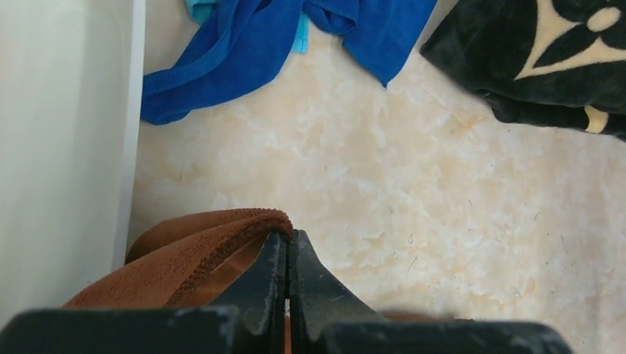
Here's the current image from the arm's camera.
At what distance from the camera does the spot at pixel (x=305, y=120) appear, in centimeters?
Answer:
The camera is 38.9cm from the spot at pixel (x=305, y=120).
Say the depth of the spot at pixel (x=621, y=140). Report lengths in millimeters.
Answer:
It's roughly 572mm from the lens.
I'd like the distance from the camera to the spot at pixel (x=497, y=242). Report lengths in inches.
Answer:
18.3in or so.
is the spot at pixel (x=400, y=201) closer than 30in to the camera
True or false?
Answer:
True
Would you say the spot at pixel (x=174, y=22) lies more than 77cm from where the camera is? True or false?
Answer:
False
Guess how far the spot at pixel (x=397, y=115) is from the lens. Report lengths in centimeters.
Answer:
Estimated at 43.3cm.
